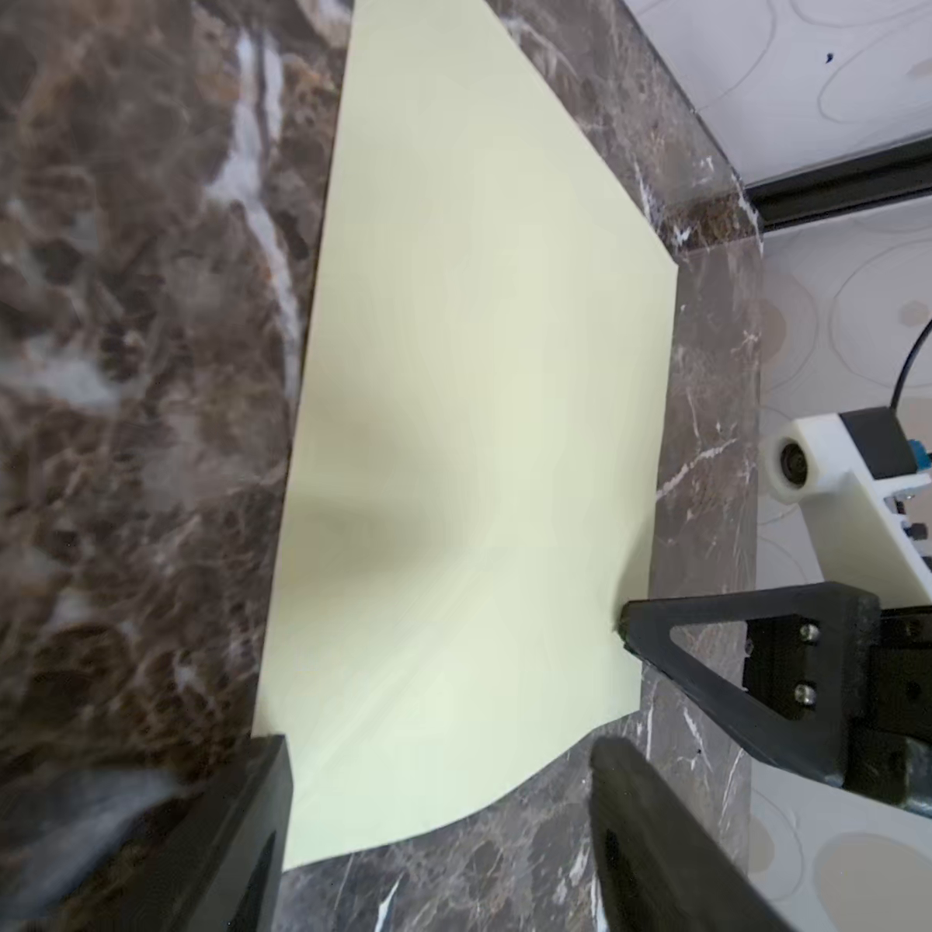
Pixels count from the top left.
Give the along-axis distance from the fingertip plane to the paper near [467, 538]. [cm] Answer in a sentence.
Along the gripper's pointing direction, the paper near [467, 538] lies ahead of the fingertips by 5.7 cm.
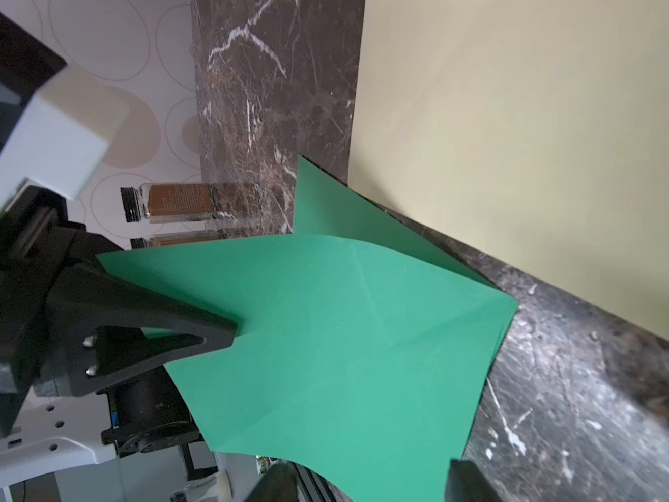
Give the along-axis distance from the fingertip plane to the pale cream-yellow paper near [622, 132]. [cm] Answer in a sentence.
Along the gripper's pointing direction, the pale cream-yellow paper near [622, 132] lies ahead of the fingertips by 4.0 cm.
